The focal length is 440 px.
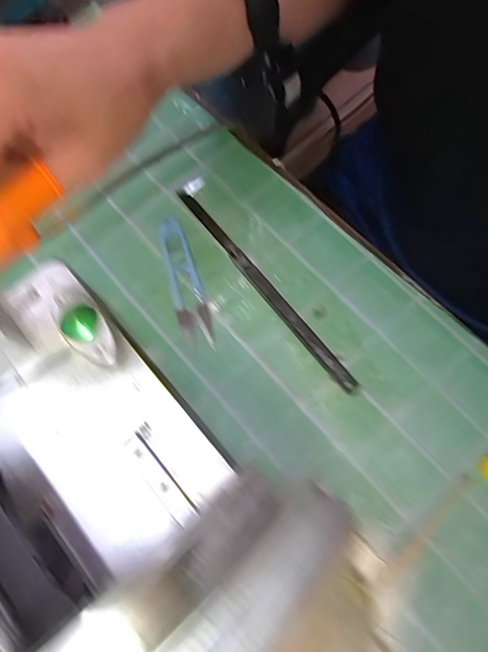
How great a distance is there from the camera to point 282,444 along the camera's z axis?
29.5 cm

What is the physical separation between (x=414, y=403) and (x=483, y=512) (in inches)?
2.98

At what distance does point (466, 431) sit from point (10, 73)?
32.4 centimetres

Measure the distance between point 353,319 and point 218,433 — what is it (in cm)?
12.7

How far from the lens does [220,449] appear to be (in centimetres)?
28.9

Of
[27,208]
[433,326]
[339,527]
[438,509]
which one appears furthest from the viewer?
[433,326]

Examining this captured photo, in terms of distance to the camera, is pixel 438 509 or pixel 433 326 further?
pixel 433 326

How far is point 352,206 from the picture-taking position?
1.465 ft

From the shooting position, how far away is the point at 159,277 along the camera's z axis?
1.083 feet

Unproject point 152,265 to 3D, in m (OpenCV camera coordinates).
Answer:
(-0.071, -0.046, 0.332)

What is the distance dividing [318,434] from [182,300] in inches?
5.31

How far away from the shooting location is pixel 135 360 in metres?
0.313

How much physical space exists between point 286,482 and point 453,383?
13.2cm

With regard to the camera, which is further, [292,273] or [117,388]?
[292,273]

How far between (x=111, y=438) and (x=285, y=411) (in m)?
0.119

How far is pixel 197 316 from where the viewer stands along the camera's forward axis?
32.1cm

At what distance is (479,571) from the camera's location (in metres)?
0.273

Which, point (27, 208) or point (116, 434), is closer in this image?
point (27, 208)

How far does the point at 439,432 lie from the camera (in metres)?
0.296

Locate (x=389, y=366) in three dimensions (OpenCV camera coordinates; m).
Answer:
(0.100, 0.028, 0.311)

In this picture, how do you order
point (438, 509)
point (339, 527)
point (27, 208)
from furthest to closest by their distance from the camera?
point (438, 509), point (27, 208), point (339, 527)

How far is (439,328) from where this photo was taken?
0.323 meters

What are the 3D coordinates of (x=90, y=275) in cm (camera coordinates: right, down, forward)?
(-11.6, -3.8, 32.4)
